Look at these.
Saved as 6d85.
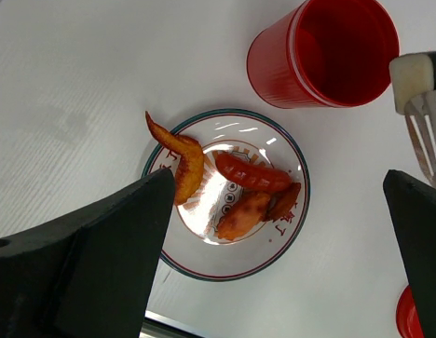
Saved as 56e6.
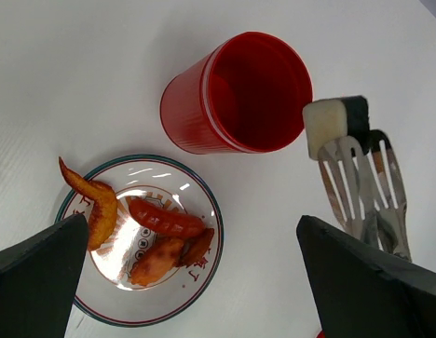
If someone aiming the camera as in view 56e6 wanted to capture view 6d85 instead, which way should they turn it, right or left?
Left
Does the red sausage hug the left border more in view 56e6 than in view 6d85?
Yes
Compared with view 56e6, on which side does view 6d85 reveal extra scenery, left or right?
Left
